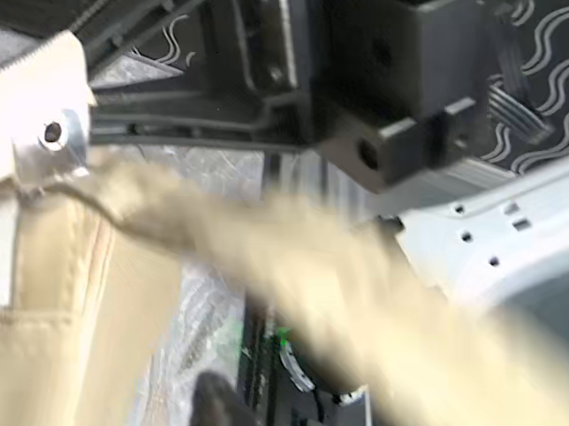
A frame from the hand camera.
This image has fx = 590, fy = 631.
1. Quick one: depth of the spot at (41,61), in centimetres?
Close to 13.0 centimetres.
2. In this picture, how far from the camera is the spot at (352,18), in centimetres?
I'd estimate 16.5 centimetres.
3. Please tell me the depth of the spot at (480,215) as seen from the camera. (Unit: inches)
Roughly 18.1 inches.
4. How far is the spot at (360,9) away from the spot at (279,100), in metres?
About 0.031 metres apart.
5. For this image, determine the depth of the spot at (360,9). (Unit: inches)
6.4 inches, roughly.
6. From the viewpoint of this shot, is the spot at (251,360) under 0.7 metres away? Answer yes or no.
Yes.
